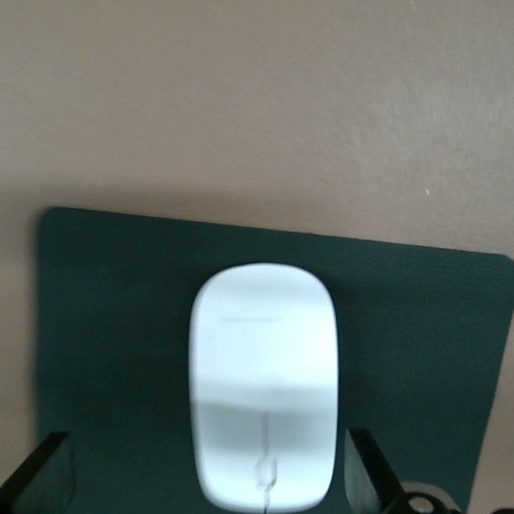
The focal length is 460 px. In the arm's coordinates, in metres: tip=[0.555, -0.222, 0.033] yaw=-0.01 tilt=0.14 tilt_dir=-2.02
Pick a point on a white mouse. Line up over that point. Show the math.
White mouse: at (264, 378)
Where the gripper would land: (218, 408)
Offset right in the picture ≈ 0.018 m
Offset up in the picture ≈ 0.013 m
Picture right, in the arm's axes = (cos(yaw), sin(yaw)) = (cos(-0.01), sin(-0.01)) = (1.000, -0.010)
Picture up, in the arm's axes = (-sin(yaw), cos(yaw)) = (0.010, 1.000)
Move = offset right × picture right + offset up × picture up = 0.018 × (1.000, -0.010) + 0.013 × (0.010, 1.000) = (0.018, 0.013) m
Target = tip + move = (0.555, -0.222) + (0.018, 0.013) = (0.573, -0.209) m
Distance to move = √(0.018² + 0.013²) = 0.022 m
Lined up to begin with (within 0.02 m)? 0.022 ≥ 0.02, so no
